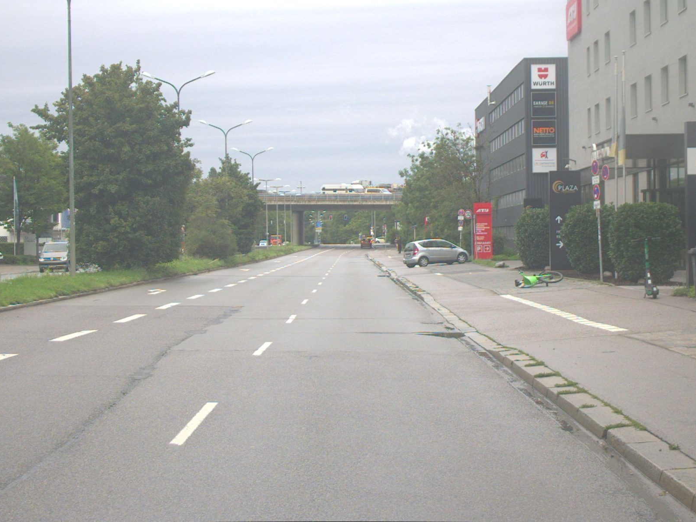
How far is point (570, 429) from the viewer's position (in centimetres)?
1218

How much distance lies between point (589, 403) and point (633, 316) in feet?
43.5

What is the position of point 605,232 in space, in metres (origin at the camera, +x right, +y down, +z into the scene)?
(8.42, -0.92, 48.82)

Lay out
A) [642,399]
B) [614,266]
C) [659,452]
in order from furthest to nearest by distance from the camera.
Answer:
1. [614,266]
2. [642,399]
3. [659,452]

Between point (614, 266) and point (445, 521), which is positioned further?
point (614, 266)

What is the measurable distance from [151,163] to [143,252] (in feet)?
11.2

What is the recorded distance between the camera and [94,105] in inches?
2242

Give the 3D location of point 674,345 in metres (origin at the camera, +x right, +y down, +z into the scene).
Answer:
(4.19, 1.08, 19.17)

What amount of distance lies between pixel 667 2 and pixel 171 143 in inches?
818

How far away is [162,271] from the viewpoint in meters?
56.0

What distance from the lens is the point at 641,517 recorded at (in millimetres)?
8360

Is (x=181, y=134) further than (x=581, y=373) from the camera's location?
Yes

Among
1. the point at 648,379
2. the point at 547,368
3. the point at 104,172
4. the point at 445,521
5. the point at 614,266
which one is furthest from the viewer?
the point at 104,172

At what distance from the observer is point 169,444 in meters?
11.3

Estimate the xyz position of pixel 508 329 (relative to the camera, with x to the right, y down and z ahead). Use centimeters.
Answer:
(276, 117, 2566)

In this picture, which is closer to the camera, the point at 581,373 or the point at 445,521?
the point at 445,521

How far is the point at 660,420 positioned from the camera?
458 inches

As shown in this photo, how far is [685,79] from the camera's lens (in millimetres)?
57128

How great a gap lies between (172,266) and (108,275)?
1458 cm

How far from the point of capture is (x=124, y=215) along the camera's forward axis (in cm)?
5622

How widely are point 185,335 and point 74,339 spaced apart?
2.15 meters

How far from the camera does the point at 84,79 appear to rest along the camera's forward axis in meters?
48.8

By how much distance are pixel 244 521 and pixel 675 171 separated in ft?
175
